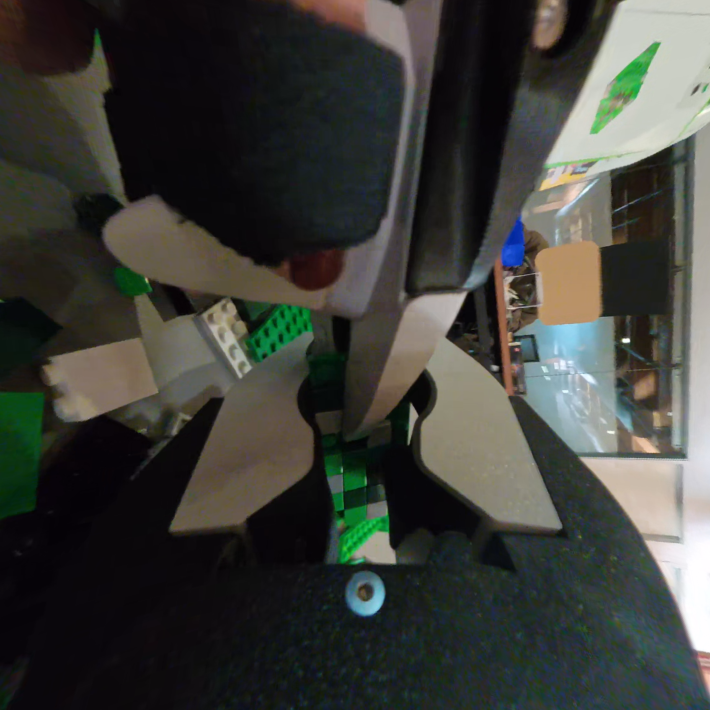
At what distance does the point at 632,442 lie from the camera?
11.109ft

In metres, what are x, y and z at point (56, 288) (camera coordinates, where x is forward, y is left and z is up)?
(0.087, 0.073, 0.016)

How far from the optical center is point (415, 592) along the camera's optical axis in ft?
0.160

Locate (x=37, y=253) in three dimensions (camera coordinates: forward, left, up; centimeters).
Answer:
(8.4, 7.4, 2.4)

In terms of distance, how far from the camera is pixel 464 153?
0.049m

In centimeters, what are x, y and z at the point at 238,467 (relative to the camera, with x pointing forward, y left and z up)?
(7.4, 2.5, -2.4)

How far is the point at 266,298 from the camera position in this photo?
6.7 cm

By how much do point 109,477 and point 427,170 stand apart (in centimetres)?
10.2

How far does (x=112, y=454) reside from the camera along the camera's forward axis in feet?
0.294

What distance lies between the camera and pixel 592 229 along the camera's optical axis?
3207mm

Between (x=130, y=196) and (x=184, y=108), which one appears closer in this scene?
(x=184, y=108)

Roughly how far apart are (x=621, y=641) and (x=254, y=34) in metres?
0.086

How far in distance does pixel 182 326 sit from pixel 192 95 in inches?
3.69

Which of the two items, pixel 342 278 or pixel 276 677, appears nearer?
pixel 276 677

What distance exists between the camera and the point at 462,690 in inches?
1.57

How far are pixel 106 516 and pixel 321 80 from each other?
0.080 meters

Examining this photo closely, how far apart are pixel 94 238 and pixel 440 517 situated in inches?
4.44

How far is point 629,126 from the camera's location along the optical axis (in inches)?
11.89

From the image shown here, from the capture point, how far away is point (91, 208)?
0.295 ft

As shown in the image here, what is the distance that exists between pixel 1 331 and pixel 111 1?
62 millimetres
